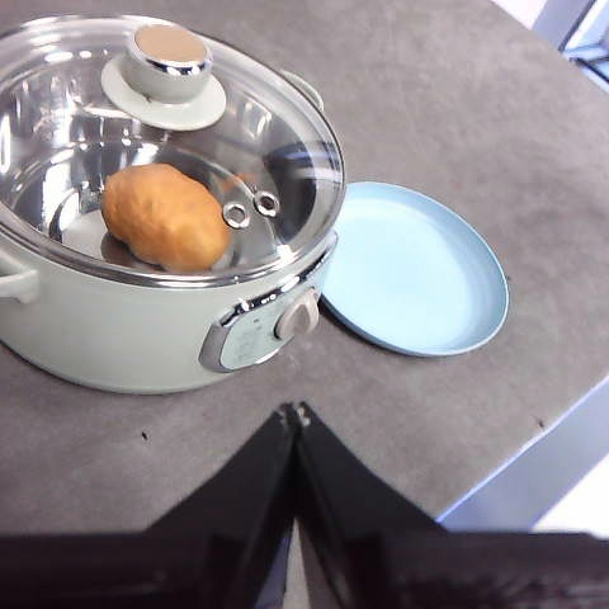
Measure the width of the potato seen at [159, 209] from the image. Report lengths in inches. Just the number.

2.5

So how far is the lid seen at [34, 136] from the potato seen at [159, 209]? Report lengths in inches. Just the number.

3.7

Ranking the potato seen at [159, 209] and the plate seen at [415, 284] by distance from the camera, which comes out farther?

plate

